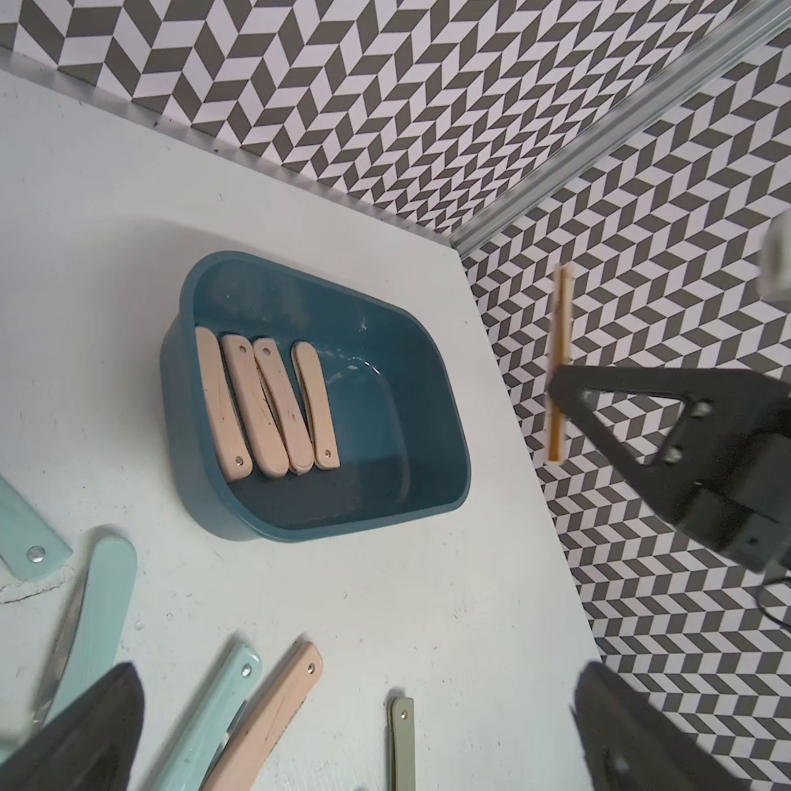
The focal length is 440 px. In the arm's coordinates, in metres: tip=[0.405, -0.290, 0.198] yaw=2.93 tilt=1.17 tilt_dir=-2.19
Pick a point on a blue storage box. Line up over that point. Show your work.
Blue storage box: pixel (401, 479)
Spot straight below the gripper: (82, 689)
Error right in the image ~ 0.236 m
Error up in the image ~ 0.166 m
Image right, in the arm's axes = (cos(yaw), sin(yaw)) = (cos(2.93), sin(2.93)) = (-0.978, 0.210)
Image up, in the arm's axes = (-sin(yaw), cos(yaw)) = (-0.210, -0.978)
Move = error right * image right + error up * image up = 0.236 * (-0.978, 0.210) + 0.166 * (-0.210, -0.978) = (-0.266, -0.113) m
Goal = tip + move = (0.405, -0.290) + (-0.266, -0.113) = (0.139, -0.403) m
Length of the move = sqrt((-0.266)**2 + (-0.113)**2) = 0.289 m
Lined up before moving (within 0.02 m)? 0.289 >= 0.02, so no
